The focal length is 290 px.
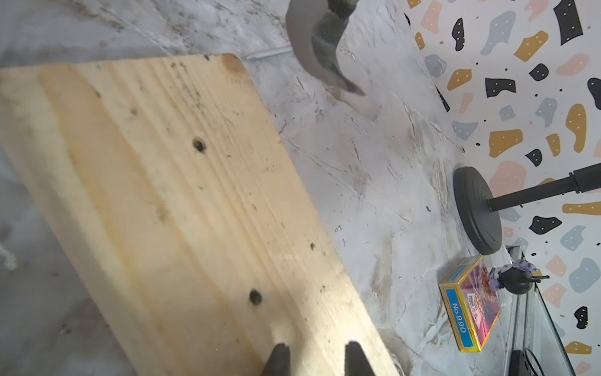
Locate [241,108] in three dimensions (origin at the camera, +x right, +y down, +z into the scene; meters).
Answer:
(-0.023, -0.030, 0.120)

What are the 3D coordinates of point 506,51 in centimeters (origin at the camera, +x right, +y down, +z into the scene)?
(32.0, -19.8, 43.8)

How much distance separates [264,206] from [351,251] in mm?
106

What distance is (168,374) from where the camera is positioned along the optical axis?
7.8cm

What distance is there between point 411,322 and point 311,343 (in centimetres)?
15.0

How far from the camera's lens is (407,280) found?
237 mm

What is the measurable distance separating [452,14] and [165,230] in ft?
1.798

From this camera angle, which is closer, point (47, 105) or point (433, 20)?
point (47, 105)

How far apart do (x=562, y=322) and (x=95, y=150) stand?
2.371 ft

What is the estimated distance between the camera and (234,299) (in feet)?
0.310

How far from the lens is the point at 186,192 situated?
0.312 feet

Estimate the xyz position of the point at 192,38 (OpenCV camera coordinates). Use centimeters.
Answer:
(-5.9, -7.7, 16.5)

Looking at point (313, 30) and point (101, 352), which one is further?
point (313, 30)

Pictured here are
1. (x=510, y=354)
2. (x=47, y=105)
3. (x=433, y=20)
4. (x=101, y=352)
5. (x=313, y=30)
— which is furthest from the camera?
(x=433, y=20)

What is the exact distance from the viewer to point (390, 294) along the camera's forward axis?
21.6cm

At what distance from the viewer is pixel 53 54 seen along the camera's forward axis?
119mm

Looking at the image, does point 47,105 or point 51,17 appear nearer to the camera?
point 47,105

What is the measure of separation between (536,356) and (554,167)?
269mm

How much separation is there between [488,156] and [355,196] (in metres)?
0.400

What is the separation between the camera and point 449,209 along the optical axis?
342mm

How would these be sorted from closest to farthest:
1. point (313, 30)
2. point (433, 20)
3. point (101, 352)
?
1. point (101, 352)
2. point (313, 30)
3. point (433, 20)

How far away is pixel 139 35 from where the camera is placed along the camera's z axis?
0.145m

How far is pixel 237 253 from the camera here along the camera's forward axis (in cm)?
10.0
